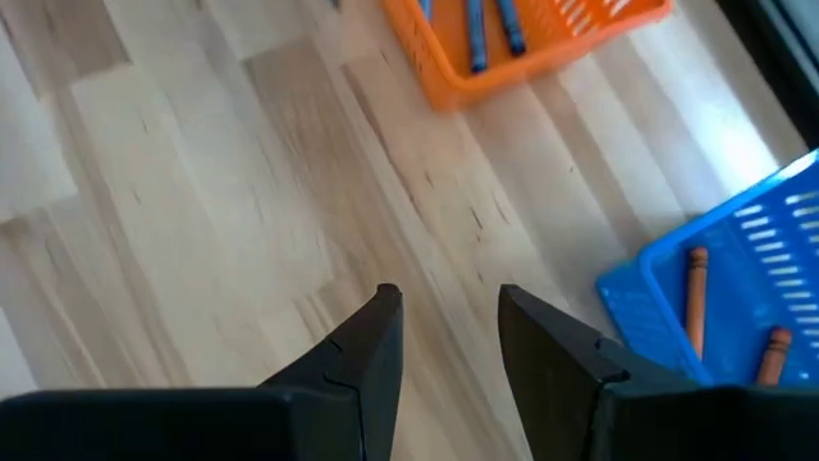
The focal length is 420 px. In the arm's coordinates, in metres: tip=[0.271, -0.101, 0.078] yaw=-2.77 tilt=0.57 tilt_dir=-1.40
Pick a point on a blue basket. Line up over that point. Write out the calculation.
Blue basket: at (730, 307)
Spot straight below the gripper: (416, 306)
Error right in the image ≈ 0.169 m
Error up in the image ≈ -0.001 m
Image right, in the arm's axes = (cos(yaw), sin(yaw)) = (cos(-2.77), sin(-2.77)) = (-0.932, -0.363)
Image up, in the arm's axes = (-sin(yaw), cos(yaw)) = (0.363, -0.932)
Move = error right × image right + error up × image up = 0.169 × (-0.932, -0.363) + (-0.001) × (0.363, -0.932) = (-0.158, -0.060) m
New position = tip + move = (0.271, -0.101) + (-0.158, -0.060) = (0.113, -0.161) m
Length of the move = √((-0.158)² + (-0.060)²) = 0.169 m
Already lined up (within 0.02 m)? 0.169 ≥ 0.02, so no
